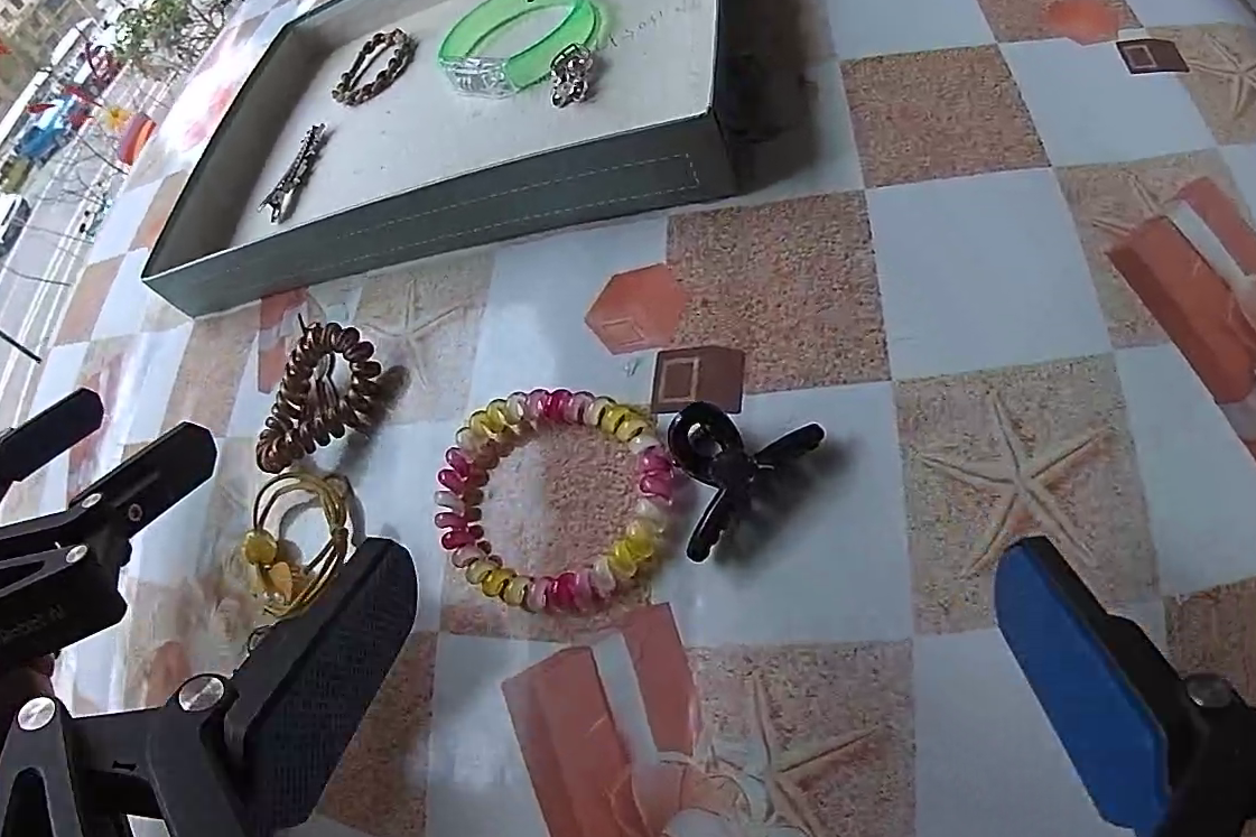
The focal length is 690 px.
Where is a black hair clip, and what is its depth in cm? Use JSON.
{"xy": [706, 442], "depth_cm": 16.4}
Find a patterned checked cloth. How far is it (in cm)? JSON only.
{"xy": [911, 279], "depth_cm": 18.8}
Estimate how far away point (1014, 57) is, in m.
0.218
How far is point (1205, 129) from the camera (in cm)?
17.9
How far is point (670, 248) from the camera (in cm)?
21.6
